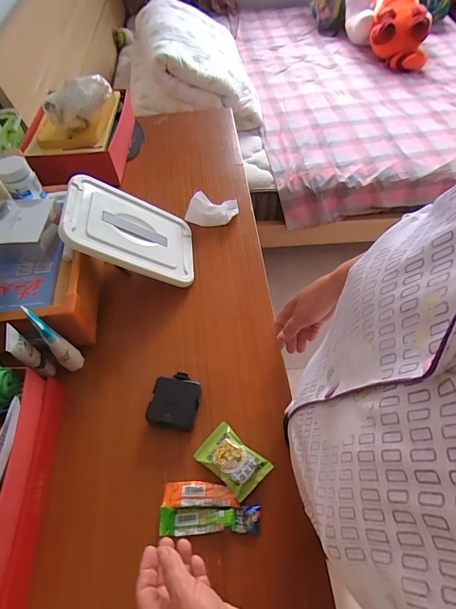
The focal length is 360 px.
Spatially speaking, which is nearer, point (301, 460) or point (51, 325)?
point (301, 460)

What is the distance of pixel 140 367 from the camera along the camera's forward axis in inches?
23.99

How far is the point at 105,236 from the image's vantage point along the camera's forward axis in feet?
2.007

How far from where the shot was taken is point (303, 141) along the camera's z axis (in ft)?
4.863

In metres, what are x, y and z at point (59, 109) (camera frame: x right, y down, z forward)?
(-0.381, -0.441, 0.809)

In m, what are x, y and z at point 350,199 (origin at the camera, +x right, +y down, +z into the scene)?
(0.463, -0.394, 1.352)

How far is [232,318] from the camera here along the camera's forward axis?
0.675m

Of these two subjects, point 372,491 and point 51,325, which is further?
point 51,325

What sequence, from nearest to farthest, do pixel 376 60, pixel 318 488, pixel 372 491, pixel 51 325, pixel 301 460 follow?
pixel 372 491 < pixel 318 488 < pixel 301 460 < pixel 51 325 < pixel 376 60

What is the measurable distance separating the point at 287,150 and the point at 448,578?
147.7 cm

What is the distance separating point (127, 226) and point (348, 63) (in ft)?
6.185

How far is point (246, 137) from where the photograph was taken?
1471 mm

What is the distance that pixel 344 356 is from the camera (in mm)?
290

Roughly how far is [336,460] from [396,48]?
7.606ft

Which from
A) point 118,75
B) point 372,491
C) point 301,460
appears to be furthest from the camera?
point 118,75

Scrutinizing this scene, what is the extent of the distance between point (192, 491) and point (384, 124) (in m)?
1.690

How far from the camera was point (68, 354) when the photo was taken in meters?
0.561

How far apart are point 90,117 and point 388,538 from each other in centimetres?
93.7

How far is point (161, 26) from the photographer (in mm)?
1536

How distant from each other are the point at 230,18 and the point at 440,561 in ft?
8.996

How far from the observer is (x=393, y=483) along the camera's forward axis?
0.652 feet

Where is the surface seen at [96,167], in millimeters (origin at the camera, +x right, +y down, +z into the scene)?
(-322, -335, 880)
